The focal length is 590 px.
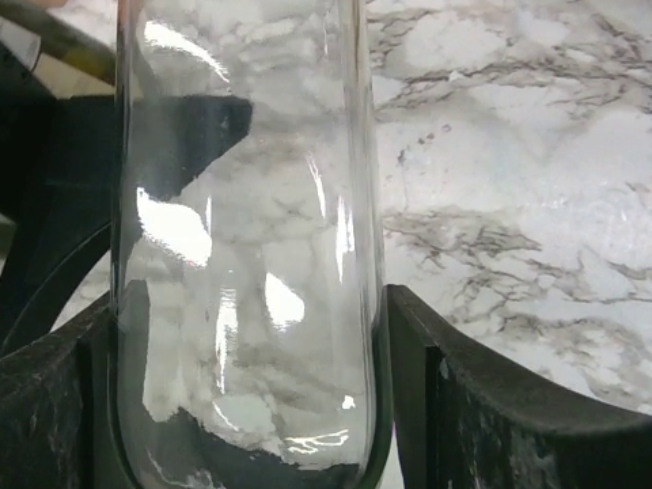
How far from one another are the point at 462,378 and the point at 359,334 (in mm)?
37

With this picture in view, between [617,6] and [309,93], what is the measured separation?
343 millimetres

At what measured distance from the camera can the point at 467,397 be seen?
8.1cm

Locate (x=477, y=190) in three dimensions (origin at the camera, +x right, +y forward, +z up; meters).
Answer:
(0.101, 0.401, 0.036)

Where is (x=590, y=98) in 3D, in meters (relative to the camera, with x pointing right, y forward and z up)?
(0.168, 0.382, 0.094)

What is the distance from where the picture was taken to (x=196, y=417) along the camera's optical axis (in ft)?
0.368

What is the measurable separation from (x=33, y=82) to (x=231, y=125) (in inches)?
4.74

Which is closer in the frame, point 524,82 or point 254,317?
point 254,317

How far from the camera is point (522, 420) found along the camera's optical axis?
0.215 ft

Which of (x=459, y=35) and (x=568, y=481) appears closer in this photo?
(x=568, y=481)

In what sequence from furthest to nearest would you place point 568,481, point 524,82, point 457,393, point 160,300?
point 524,82
point 160,300
point 457,393
point 568,481

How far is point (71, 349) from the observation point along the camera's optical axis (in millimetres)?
97

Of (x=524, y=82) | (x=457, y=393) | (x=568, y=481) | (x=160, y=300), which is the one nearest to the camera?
(x=568, y=481)

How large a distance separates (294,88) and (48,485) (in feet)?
0.275

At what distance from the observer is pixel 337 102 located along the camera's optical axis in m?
0.125

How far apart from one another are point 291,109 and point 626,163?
0.320 metres

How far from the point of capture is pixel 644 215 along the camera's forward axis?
0.369 metres

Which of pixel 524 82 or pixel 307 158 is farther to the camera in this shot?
pixel 524 82

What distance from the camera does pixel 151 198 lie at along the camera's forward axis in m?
0.113

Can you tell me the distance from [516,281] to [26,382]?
1.146ft

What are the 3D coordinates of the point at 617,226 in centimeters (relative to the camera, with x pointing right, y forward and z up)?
(17.9, 37.3, 1.2)

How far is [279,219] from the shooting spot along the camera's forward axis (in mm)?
117

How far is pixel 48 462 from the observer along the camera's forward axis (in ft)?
0.279
